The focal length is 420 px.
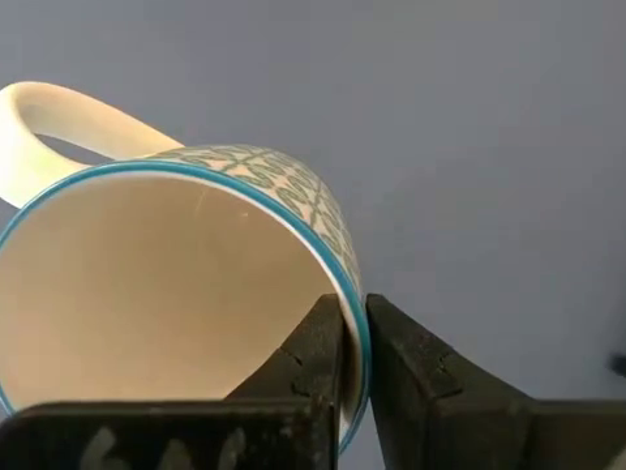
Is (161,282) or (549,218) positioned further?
(549,218)

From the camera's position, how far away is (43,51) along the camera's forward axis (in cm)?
25.3

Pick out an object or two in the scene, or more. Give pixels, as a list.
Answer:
- handle (38,124)

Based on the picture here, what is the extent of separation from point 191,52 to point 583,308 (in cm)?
30.4

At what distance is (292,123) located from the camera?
0.865ft

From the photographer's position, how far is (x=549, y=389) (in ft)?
0.930

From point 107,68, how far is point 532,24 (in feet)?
0.875

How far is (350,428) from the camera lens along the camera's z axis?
0.288 feet

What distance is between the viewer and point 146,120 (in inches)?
10.21

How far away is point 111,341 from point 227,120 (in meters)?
0.175

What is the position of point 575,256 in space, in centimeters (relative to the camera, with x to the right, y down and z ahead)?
(17.4, 1.4, 27.8)

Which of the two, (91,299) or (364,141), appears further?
(364,141)

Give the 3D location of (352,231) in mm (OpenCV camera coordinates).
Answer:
(25, -2, 269)

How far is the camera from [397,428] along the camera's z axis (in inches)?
2.81

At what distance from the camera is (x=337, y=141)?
266 millimetres

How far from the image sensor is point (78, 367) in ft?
0.363

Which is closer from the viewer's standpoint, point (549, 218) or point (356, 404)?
point (356, 404)

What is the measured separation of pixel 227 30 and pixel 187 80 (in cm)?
3.9
